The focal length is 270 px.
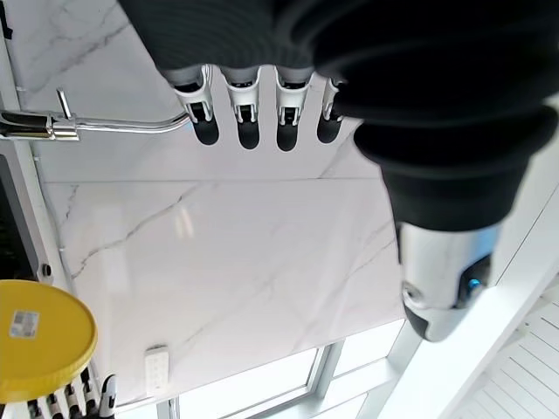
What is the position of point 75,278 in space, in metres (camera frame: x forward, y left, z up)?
(0.619, 0.476, -0.126)

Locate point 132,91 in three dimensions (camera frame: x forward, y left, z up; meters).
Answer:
(0.515, 0.287, 0.252)

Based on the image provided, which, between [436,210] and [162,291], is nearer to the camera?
[436,210]

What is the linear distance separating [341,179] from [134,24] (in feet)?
2.622

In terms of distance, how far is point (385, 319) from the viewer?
1.350 meters

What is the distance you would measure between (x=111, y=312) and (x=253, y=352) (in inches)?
20.63

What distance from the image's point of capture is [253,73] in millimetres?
102

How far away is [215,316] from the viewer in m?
0.854

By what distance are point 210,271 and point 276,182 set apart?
31.3cm

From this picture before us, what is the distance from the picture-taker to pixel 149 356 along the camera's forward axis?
2.630 ft

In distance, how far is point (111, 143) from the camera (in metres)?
0.537

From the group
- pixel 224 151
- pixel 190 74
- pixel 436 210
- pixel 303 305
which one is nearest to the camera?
pixel 436 210

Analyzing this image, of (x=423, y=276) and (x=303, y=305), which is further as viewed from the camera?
(x=303, y=305)

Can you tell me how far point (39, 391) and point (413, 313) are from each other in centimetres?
41.8

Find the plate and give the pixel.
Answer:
(39, 336)

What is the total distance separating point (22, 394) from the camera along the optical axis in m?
0.291

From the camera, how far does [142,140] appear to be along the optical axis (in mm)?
557

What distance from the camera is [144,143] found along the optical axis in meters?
0.561
